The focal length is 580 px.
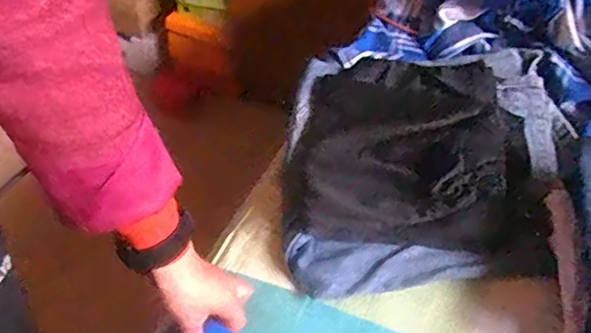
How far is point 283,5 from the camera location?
133.9cm

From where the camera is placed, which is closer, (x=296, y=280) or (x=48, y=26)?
(x=48, y=26)

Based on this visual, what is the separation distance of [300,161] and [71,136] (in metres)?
0.345

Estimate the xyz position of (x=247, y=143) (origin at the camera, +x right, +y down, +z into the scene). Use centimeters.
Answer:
(-13.6, -6.4, 162.6)

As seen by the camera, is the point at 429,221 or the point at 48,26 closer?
the point at 48,26

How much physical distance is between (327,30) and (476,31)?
49.1cm

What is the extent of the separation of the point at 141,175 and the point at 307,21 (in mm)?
957

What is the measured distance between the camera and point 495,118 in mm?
713

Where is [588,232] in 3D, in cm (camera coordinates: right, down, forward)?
(28.6, 6.4, 56.2)

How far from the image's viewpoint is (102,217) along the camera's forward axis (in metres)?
0.429

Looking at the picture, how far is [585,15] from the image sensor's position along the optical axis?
2.602 ft

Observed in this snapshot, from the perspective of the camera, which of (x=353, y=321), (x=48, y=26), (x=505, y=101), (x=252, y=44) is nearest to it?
(x=48, y=26)

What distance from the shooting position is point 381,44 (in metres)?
0.891

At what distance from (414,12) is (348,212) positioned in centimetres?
45.0

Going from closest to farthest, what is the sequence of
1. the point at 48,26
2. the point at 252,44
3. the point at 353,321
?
1. the point at 48,26
2. the point at 353,321
3. the point at 252,44

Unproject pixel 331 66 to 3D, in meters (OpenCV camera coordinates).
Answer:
(0.052, -0.144, 0.831)

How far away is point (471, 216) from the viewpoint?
2.070ft

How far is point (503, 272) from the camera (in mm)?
606

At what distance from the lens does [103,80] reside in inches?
14.94

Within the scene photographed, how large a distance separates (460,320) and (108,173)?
377mm

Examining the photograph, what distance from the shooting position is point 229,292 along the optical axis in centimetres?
53.9

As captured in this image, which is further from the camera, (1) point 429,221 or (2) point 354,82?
(2) point 354,82

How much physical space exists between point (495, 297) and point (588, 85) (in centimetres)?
34.1
